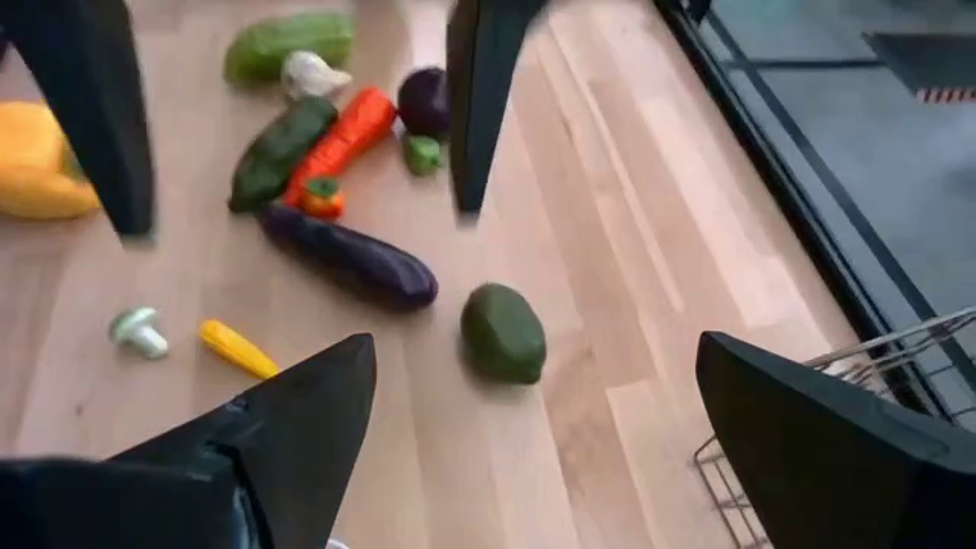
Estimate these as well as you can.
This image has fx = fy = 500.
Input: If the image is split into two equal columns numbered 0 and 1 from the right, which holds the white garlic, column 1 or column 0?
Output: Column 1
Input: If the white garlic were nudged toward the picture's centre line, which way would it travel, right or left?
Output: Right
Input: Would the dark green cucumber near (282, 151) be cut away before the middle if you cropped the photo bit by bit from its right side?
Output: No
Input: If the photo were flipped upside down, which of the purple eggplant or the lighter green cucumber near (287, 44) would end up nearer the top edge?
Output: The purple eggplant
